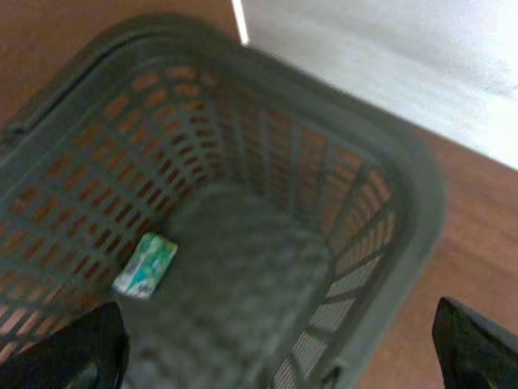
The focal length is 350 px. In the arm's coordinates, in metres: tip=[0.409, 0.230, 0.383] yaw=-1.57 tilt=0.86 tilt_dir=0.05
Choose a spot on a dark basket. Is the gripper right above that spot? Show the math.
Dark basket: pixel (174, 115)
Where the gripper would land: (296, 339)
Offset right in the picture ≈ -0.123 m
Offset up in the picture ≈ 0.211 m
Picture right, in the arm's axes = (cos(yaw), sin(yaw)) = (cos(-1.57), sin(-1.57)) = (0.001, -1.000)
Picture up, in the arm's axes = (-sin(yaw), cos(yaw)) = (1.000, 0.001)
Move = offset right * picture right + offset up * picture up = -0.123 * (0.001, -1.000) + 0.211 * (1.000, 0.001) = (0.211, 0.123) m
Target = tip + move = (0.409, 0.230) + (0.211, 0.123) = (0.620, 0.353) m
Distance to move = sqrt(0.211^2 + 0.123^2) = 0.244 m
Lined up (within 0.02 m)? 0.244 >= 0.02, so no
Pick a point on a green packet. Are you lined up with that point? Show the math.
Green packet: pixel (135, 284)
Where the gripper would land: (296, 339)
Offset right in the picture ≈ -0.190 m
Offset up in the picture ≈ 0.057 m
Picture right, in the arm's axes = (cos(yaw), sin(yaw)) = (cos(-1.57), sin(-1.57)) = (0.001, -1.000)
Picture up, in the arm's axes = (-sin(yaw), cos(yaw)) = (1.000, 0.001)
Move = offset right * picture right + offset up * picture up = -0.190 * (0.001, -1.000) + 0.057 * (1.000, 0.001) = (0.057, 0.190) m
Target = tip + move = (0.409, 0.230) + (0.057, 0.190) = (0.466, 0.420) m
Distance to move = sqrt(0.057^2 + 0.190^2) = 0.198 m
Lined up (within 0.02 m)? 0.198 >= 0.02, so no
